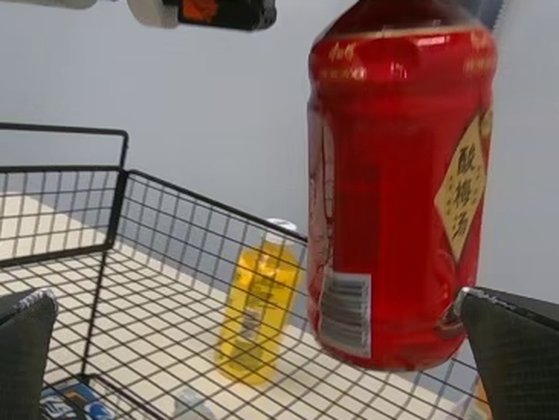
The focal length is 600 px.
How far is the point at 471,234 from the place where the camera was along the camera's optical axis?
0.658 feet

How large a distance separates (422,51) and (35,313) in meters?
0.134

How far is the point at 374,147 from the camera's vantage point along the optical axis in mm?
187

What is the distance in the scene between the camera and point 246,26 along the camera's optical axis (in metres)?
0.207

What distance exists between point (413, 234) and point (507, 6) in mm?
624

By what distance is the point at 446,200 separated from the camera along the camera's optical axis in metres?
0.192

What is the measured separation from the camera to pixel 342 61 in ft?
0.609

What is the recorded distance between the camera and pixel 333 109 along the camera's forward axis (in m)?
0.190

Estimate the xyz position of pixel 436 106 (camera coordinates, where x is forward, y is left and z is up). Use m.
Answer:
(0.182, -0.045, 0.030)

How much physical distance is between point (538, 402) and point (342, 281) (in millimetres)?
120

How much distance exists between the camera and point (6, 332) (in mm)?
75

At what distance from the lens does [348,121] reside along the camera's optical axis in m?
0.188

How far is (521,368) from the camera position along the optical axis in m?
0.088

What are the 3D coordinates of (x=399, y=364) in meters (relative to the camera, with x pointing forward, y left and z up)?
(0.205, -0.040, -0.053)

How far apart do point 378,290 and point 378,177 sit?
0.037m

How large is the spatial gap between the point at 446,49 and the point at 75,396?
0.278 metres

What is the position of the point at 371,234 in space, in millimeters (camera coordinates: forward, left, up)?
(195, -29, -8)
